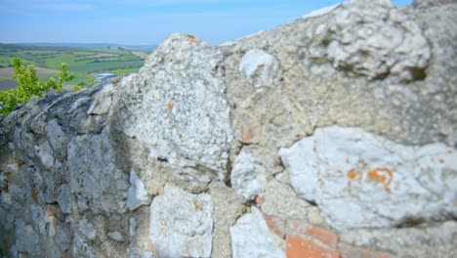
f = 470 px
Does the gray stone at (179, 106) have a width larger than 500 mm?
no
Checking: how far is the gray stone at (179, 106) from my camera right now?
1223 mm
